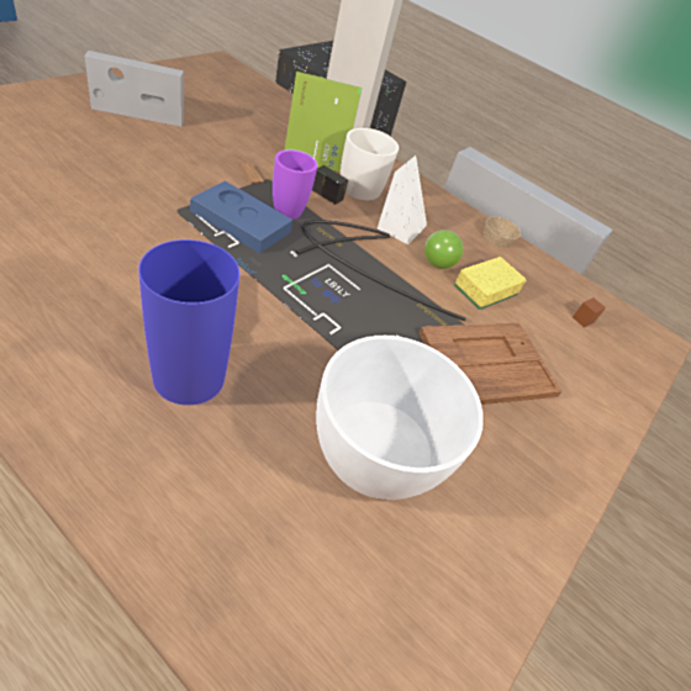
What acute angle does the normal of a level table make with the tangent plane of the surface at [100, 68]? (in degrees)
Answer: 0
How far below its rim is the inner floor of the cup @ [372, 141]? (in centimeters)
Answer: 9.7
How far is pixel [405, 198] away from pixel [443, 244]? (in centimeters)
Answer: 12.0
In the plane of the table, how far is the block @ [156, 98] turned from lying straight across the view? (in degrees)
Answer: 1
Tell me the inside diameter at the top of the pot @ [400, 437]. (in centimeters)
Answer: 17.4
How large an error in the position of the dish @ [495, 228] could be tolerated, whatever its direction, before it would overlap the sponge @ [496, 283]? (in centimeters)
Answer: 8.5
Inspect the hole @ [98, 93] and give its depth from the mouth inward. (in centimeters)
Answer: 0.5
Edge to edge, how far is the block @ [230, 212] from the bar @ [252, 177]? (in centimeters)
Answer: 6.1
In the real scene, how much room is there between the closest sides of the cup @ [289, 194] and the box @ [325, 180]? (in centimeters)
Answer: 5.9
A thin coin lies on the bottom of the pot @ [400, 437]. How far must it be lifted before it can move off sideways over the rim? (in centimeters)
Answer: 10.2
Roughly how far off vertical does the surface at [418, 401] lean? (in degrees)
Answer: 19
